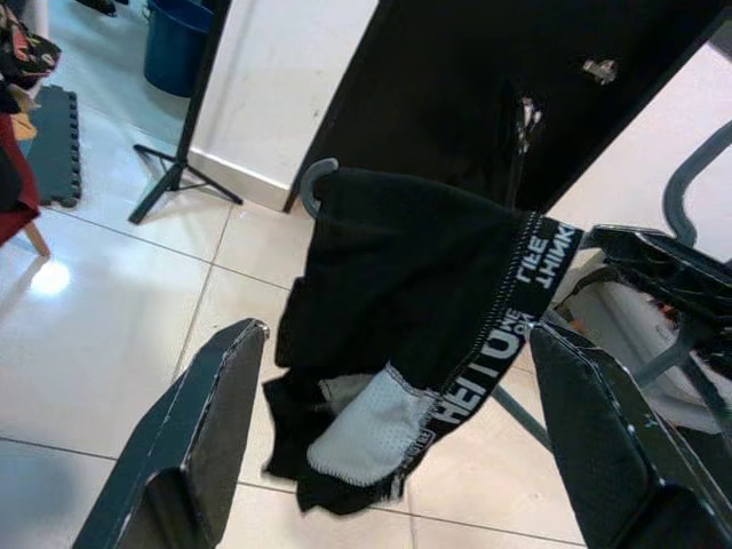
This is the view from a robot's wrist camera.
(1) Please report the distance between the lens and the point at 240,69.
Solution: Approximately 1168 mm.
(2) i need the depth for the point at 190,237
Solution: Approximately 1168 mm.
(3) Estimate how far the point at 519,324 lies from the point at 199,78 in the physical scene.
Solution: Approximately 1166 mm.
